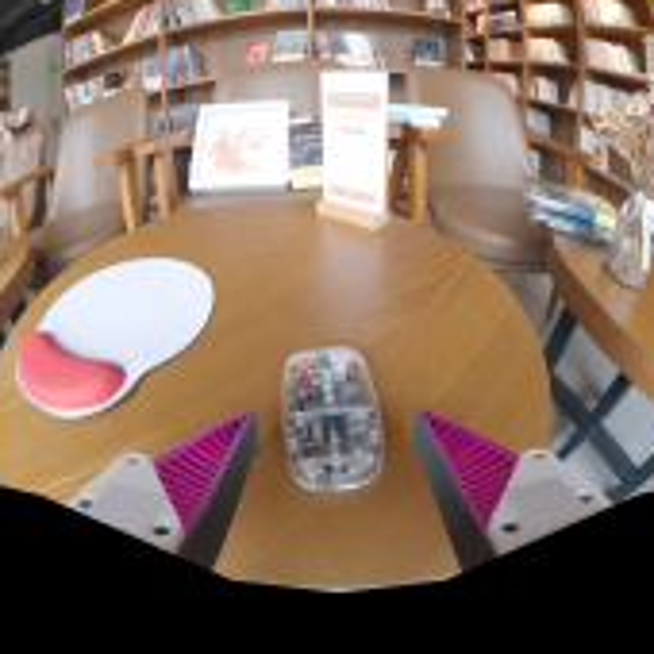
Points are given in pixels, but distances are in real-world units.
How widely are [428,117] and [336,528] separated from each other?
0.80m

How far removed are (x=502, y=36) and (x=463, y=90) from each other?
2828 millimetres

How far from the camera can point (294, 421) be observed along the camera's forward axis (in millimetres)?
209

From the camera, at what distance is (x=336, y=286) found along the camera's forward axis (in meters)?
0.35

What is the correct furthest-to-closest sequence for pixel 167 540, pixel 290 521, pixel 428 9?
pixel 428 9
pixel 290 521
pixel 167 540

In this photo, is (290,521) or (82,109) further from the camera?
(82,109)

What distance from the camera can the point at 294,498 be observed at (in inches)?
7.33

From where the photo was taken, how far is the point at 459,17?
3.830 feet

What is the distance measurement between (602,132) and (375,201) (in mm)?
378

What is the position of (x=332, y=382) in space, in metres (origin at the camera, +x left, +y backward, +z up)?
(-0.004, -0.234, -0.039)

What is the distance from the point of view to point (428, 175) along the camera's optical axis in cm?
97.3

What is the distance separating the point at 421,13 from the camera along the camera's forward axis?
1.19 meters

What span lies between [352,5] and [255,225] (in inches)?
68.42

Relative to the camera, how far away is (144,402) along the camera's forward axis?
0.24 meters

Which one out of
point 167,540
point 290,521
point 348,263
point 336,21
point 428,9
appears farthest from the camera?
point 336,21

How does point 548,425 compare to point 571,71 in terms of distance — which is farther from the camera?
point 571,71

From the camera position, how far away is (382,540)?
163mm

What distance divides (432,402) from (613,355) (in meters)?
0.28

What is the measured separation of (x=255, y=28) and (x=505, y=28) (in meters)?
2.40

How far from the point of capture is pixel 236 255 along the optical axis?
404mm

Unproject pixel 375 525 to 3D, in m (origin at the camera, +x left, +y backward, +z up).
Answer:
(-0.027, -0.171, -0.118)

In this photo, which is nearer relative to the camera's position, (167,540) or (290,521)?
(167,540)

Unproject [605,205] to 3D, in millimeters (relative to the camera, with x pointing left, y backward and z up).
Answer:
(-576, -476, 229)
